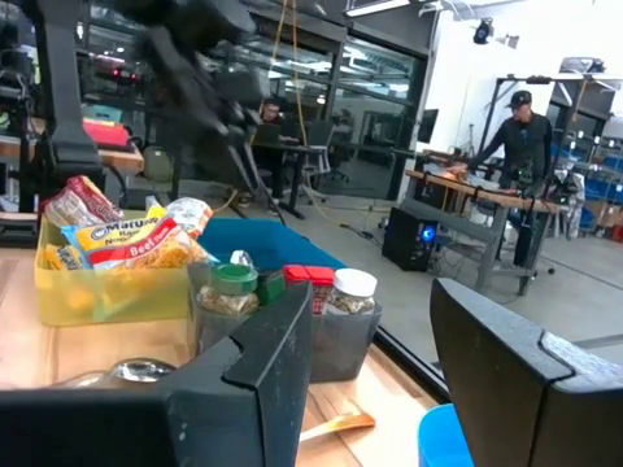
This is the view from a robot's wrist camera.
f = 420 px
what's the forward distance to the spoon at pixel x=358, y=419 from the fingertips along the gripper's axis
Approximately 8 in
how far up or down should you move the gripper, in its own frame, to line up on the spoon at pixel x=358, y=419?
Down by 10 in
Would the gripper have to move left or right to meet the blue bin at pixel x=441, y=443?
Right
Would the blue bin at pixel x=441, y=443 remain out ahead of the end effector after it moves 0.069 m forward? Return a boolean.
True
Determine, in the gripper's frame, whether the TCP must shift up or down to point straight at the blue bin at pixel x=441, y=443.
Down
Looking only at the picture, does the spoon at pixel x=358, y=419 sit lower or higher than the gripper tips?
Lower
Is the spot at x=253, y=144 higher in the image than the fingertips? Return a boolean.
True
